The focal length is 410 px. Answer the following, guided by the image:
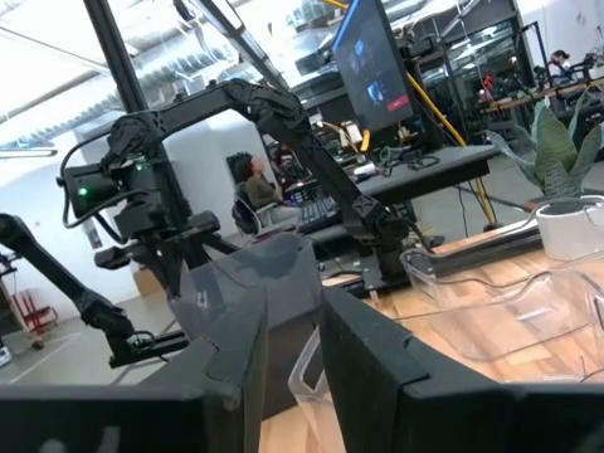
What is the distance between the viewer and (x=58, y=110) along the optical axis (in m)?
4.615

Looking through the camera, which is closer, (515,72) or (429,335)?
(429,335)

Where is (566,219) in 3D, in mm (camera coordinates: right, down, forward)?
(393, -10, 650)

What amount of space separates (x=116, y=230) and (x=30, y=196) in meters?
5.274

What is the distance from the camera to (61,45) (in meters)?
3.936

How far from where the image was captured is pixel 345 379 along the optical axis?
0.284 ft

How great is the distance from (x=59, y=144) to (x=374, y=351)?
5683mm

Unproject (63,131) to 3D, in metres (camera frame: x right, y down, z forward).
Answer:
(-2.939, -1.174, 4.728)

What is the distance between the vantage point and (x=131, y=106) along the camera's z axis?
75.2 cm

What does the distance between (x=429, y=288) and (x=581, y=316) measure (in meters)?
0.230

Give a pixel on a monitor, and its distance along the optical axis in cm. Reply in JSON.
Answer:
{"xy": [369, 57], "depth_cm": 123.4}

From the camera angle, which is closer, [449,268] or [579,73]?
[449,268]

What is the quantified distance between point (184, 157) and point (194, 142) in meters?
0.249

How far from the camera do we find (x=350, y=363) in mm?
83

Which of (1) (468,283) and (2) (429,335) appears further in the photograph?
(1) (468,283)

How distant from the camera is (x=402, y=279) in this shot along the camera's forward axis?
78.0cm

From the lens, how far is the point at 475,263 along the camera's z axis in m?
0.775

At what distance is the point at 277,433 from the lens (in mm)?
460
